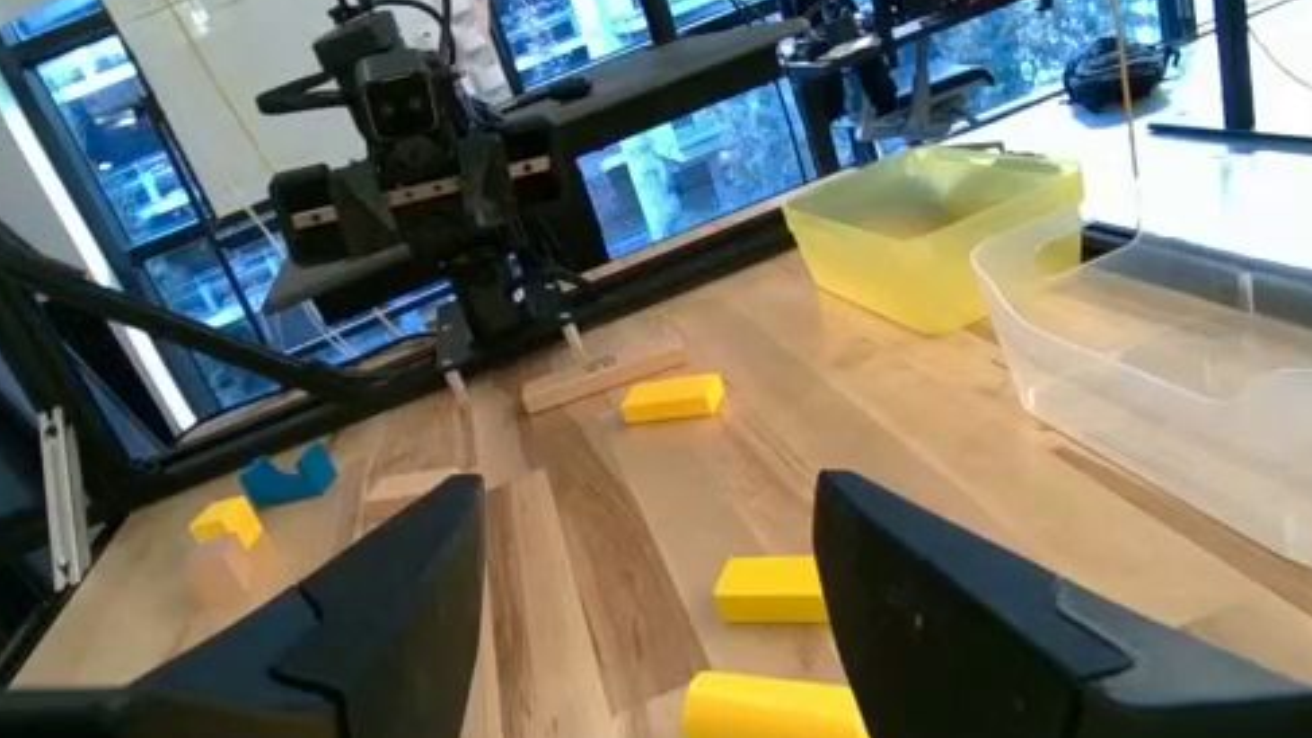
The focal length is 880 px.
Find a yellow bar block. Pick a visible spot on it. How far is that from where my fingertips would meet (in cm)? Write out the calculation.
Where the fingertips would meet: at (660, 507), depth ≈ 10.9 cm
Yellow bar block: at (682, 397), depth ≈ 55.0 cm
Ahead = object depth − fingertip depth = 55.0 − 10.9 = 44.1 cm
Right of the fingertips ≈ 5.7 cm
Down from the fingertips ≈ 0.6 cm
Total distance = √(ahead² + right² + down²) = √(44.1² + 5.7² + 0.6²) = 44.5 cm
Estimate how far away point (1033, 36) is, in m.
3.635
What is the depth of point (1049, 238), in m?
0.524
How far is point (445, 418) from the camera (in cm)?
69.9
